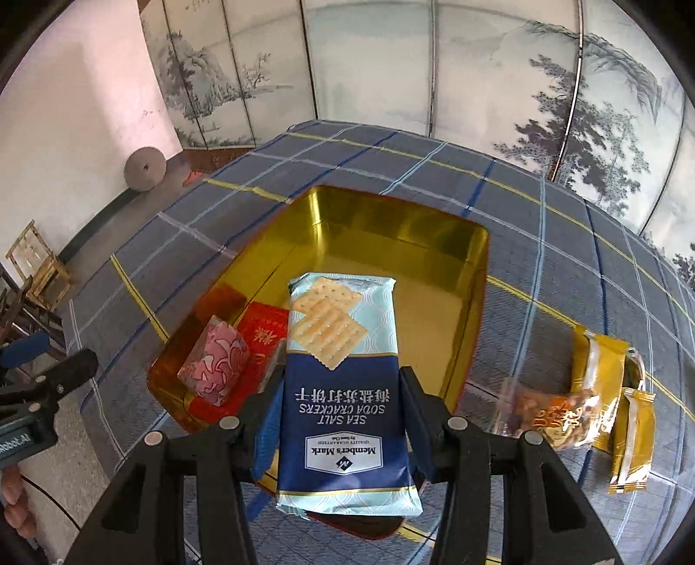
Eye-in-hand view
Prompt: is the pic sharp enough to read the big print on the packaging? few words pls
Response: Yes, large print is readable

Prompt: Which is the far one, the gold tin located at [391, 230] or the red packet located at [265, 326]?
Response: The gold tin.

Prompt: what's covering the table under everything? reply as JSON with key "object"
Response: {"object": "plaid tablecloth"}

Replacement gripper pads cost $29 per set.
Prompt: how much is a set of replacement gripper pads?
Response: A set of replacement gripper pads costs $29.

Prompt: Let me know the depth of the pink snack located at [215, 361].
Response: About 14.6cm.

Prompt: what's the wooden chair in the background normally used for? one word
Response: Sitting

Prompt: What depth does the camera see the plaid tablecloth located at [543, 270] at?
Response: About 22.9cm.

